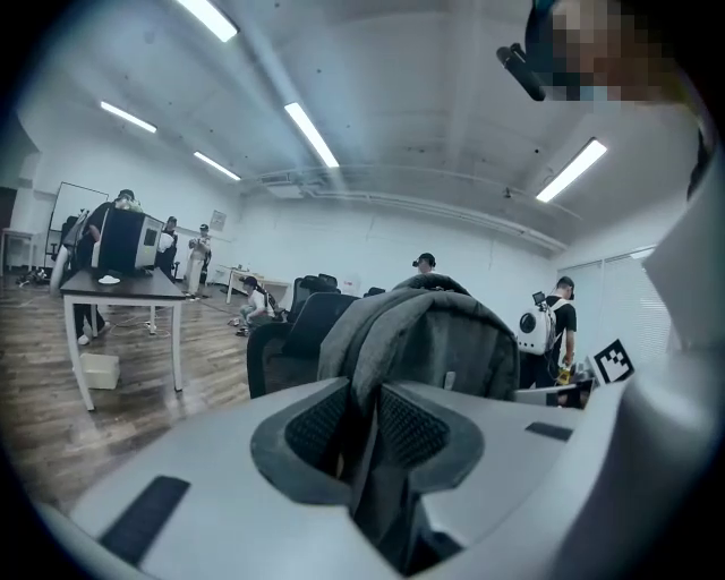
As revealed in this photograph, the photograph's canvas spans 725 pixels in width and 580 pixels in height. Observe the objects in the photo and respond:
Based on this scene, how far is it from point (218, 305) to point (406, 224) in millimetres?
4343

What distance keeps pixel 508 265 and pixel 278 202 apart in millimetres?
5899

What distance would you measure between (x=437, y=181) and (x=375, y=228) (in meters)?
1.605

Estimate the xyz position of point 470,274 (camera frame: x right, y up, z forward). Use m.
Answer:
(2.097, 0.336, 2.943)

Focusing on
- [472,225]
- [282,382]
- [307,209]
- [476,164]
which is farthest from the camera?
[307,209]

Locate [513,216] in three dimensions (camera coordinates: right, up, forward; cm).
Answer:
(313.0, 155.0, 264.8)

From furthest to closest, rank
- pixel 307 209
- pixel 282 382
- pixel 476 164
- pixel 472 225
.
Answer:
pixel 307 209, pixel 472 225, pixel 476 164, pixel 282 382

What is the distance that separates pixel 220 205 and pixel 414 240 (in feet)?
18.434

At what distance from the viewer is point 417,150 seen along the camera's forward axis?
253.0cm

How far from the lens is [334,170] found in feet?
10.538

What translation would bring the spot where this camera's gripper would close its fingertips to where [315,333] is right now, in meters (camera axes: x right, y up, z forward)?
(-0.119, -0.048, 0.292)

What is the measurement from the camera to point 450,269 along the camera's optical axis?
10.012 feet

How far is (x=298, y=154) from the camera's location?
2.954 m

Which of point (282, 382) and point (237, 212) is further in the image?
point (237, 212)

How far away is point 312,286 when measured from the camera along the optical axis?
212.5 centimetres

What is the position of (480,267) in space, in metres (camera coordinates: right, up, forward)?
(2.316, 0.471, 2.901)

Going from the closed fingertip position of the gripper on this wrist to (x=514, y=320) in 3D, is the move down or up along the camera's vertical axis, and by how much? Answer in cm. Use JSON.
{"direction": "down", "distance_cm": 49.0}

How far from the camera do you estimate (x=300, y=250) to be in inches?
154.92

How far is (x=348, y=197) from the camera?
3.241m

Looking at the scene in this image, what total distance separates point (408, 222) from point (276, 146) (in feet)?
10.666

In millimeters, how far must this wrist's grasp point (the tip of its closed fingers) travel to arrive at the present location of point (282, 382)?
353

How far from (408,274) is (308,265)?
7.321 ft

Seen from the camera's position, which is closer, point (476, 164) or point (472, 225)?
point (476, 164)

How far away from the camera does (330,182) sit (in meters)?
3.513

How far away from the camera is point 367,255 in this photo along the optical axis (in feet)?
11.472

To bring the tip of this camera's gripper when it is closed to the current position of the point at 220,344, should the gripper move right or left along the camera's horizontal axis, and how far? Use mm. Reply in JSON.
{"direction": "left", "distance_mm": 1782}
